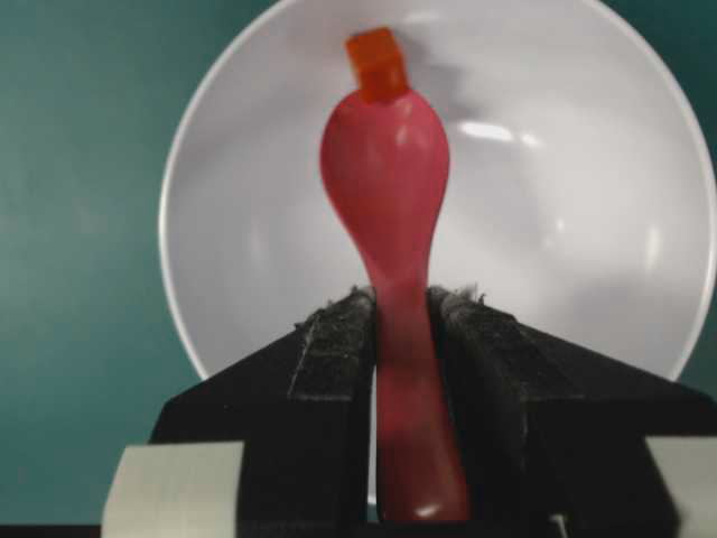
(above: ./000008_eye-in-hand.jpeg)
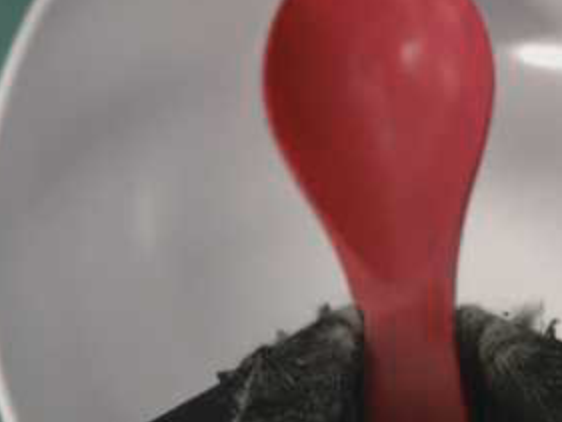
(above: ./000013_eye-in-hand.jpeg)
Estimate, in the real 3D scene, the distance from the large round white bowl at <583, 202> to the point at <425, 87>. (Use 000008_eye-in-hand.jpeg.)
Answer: Roughly 2.5in.
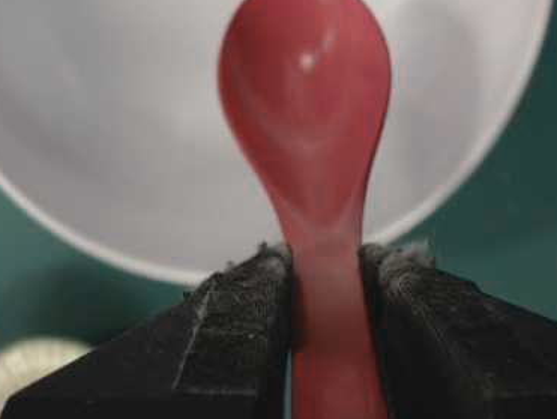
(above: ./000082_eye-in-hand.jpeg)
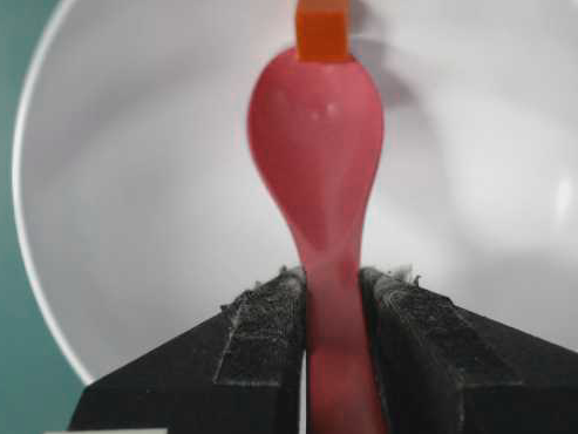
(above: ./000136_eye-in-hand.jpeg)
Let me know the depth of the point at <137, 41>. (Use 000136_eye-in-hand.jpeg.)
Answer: Roughly 8.6in.
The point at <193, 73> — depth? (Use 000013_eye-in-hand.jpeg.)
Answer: Roughly 9.5in.
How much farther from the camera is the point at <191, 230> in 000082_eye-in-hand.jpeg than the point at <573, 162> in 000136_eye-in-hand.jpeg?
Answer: 1.8in.
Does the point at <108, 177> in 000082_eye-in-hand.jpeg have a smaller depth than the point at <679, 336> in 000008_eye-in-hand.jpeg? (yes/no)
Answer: No.
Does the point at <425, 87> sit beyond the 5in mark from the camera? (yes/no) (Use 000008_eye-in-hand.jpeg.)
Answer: Yes.
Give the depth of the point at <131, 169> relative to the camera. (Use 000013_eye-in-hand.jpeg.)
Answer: Roughly 9.4in.
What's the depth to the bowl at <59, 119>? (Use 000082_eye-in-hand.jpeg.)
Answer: Roughly 10.1in.
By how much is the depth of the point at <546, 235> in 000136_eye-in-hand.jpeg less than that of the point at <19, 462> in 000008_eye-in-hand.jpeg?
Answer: 3.9in.
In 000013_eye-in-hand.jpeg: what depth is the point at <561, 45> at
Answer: Roughly 9.6in.
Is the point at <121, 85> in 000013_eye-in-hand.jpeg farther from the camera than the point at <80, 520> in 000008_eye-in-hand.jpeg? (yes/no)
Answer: No.
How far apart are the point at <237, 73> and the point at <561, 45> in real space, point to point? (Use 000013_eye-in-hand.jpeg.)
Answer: Roughly 2.4in.
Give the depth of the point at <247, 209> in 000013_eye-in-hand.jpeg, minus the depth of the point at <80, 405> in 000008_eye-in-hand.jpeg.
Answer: -1.8in.
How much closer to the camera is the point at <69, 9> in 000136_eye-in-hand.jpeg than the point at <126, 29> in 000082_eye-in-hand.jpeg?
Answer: 3.0in.
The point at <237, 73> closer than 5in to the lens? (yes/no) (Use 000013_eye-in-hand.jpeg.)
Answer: No.
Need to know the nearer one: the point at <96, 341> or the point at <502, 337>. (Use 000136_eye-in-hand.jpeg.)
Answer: The point at <502, 337>.
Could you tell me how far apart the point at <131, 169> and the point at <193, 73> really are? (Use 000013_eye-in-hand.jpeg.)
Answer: Roughly 0.8in.
